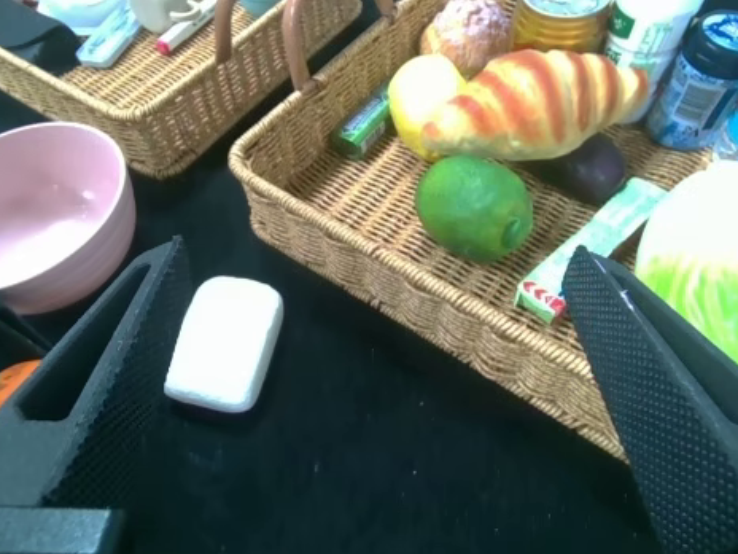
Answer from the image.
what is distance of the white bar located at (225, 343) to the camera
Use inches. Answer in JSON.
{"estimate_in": 12.6}
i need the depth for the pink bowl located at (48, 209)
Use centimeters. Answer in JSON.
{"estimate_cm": 38.8}
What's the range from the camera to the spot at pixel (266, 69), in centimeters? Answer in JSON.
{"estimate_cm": 46.5}
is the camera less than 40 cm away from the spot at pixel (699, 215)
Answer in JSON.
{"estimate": true}
